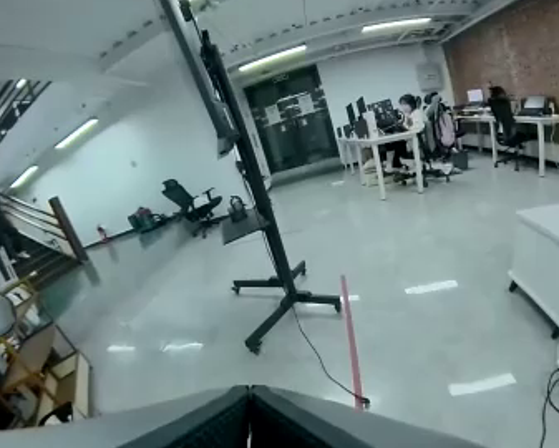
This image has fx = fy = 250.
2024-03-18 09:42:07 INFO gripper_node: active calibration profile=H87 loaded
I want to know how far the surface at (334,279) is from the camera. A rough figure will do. 170 cm
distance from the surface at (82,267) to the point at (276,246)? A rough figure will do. 369 cm
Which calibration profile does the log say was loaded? Profile H87
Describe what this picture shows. A tilted wide-angle view shows a large room with a black wheeled stand in the middle, a person at a desk with monitors in the background, office chairs, and a staircase on the left.
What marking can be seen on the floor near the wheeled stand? There is a straight red or pink line on the floor.
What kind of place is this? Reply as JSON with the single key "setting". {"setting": "indoor office or workshop space"}
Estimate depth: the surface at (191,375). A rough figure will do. 112 cm
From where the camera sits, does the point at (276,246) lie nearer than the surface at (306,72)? yep
